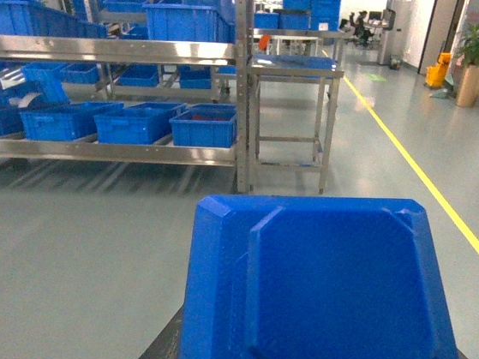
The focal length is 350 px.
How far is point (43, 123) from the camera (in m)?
2.04
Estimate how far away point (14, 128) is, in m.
2.15
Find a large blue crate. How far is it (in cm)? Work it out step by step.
Location: (170, 21)
Edge pixels: (148, 19), (219, 22)
Size in pixels = sqrt((219 - 148)^2 + (22 - 19)^2) = 71 px
True size ≈ 34.0 cm
Distance from the camera = focal length * true size / size in pixels = 350 * 34.0 / 71 = 167.6 cm
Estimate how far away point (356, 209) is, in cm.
6.6
